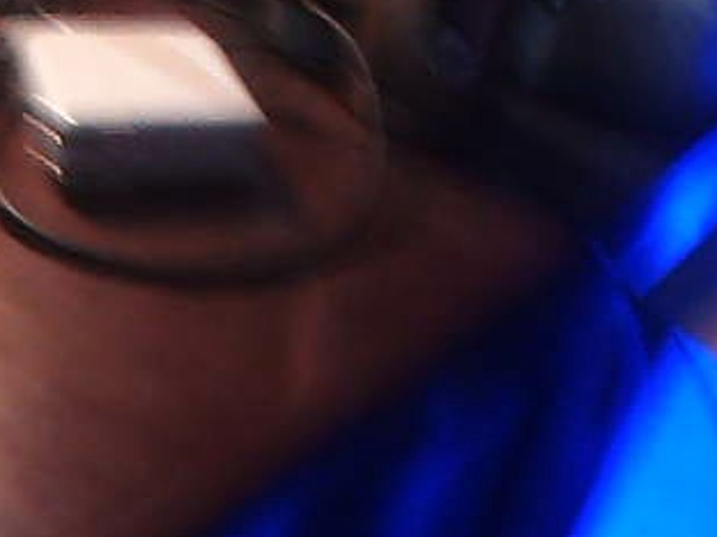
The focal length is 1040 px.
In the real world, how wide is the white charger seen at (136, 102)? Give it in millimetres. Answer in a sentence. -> In reality, the white charger seen at (136, 102) is 86 mm wide.
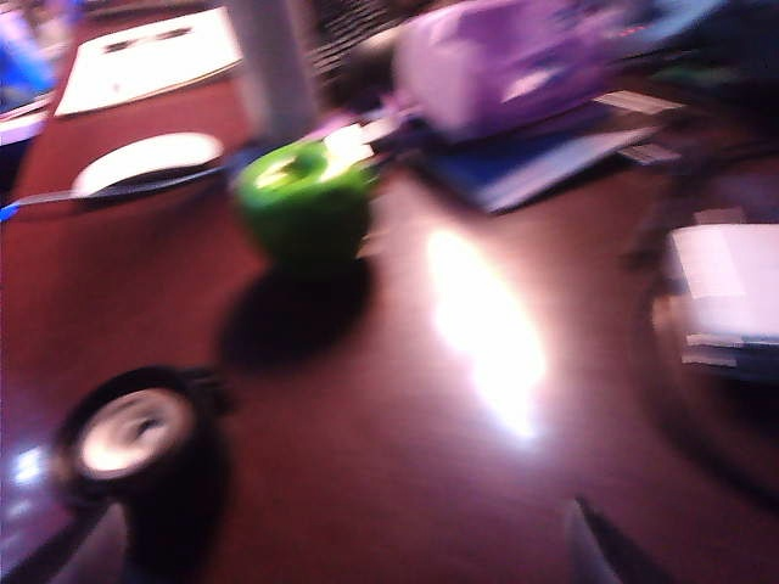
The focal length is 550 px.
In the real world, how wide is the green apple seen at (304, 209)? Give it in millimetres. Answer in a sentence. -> In reality, the green apple seen at (304, 209) is 79 mm wide.
